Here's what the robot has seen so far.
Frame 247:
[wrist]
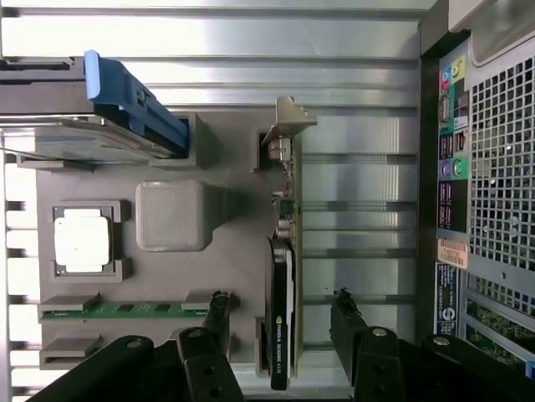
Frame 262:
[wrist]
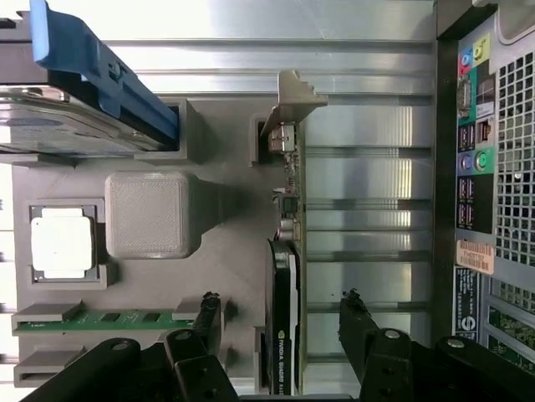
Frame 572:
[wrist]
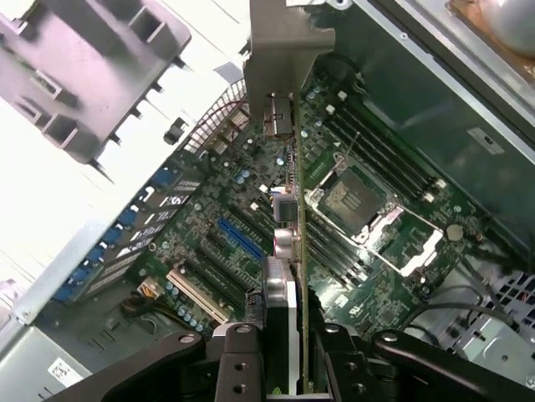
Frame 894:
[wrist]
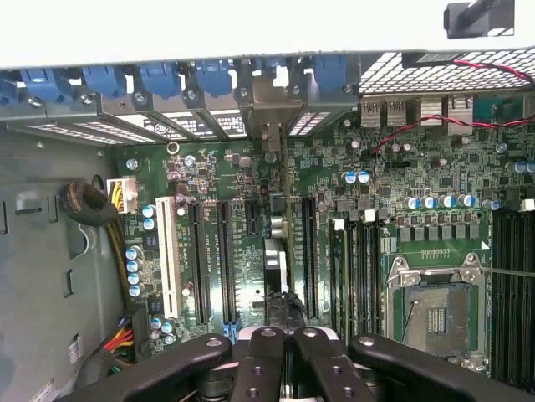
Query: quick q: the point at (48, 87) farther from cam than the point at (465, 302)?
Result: no
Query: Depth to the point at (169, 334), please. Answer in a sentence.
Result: The photo places the point at (169, 334) at a depth of 246mm.
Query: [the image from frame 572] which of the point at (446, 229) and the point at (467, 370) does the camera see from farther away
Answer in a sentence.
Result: Of the point at (446, 229) and the point at (467, 370), the one sitting further away is the point at (446, 229).
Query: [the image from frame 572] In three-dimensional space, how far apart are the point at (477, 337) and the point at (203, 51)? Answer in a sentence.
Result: The segment joining the point at (477, 337) and the point at (203, 51) has a length of 420mm.
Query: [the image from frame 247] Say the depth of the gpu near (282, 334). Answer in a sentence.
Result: The distance from the camera to the gpu near (282, 334) is 196mm.
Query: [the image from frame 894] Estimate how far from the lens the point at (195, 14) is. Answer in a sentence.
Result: The depth of the point at (195, 14) is 86mm.
